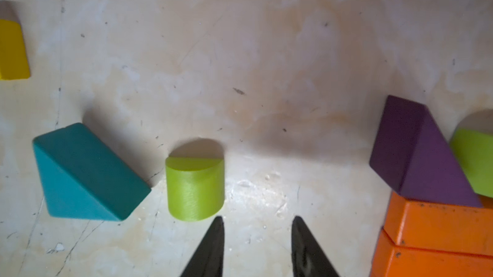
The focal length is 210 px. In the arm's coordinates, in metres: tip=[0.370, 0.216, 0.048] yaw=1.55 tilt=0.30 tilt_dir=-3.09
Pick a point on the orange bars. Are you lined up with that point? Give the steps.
Orange bars: at (468, 229)
Going straight down, the gripper lands at: (255, 188)
Error right in the image ≈ 0.123 m
Error up in the image ≈ -0.013 m
Image right, in the arm's axes = (cos(yaw), sin(yaw)) = (cos(1.55), sin(1.55)) = (0.021, 1.000)
Image up, in the arm's axes = (-sin(yaw), cos(yaw)) = (-1.000, 0.021)
Move = error right · image right + error up · image up = 0.123 · (0.021, 1.000) + (-0.013) · (-1.000, 0.021) = (0.016, 0.123) m
Goal = tip + move = (0.370, 0.216) + (0.016, 0.123) = (0.386, 0.339) m
Length of the move = √(0.016² + 0.123²) = 0.124 m
Lined up (within 0.02 m)? 0.124 ≥ 0.02, so no
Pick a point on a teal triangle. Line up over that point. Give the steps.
Teal triangle: at (84, 175)
Going straight down, the gripper lands at: (255, 188)
Error right in the image ≈ -0.091 m
Error up in the image ≈ 0.016 m
Image right, in the arm's axes = (cos(yaw), sin(yaw)) = (cos(1.55), sin(1.55)) = (0.021, 1.000)
Image up, in the arm's axes = (-sin(yaw), cos(yaw)) = (-1.000, 0.021)
Move = error right · image right + error up · image up = -0.091 · (0.021, 1.000) + 0.016 · (-1.000, 0.021) = (-0.018, -0.091) m
Goal = tip + move = (0.370, 0.216) + (-0.018, -0.091) = (0.352, 0.125) m
Length of the move = √((-0.018)² + (-0.091)²) = 0.093 m
Lined up before moving (within 0.02 m)? 0.093 ≥ 0.02, so no
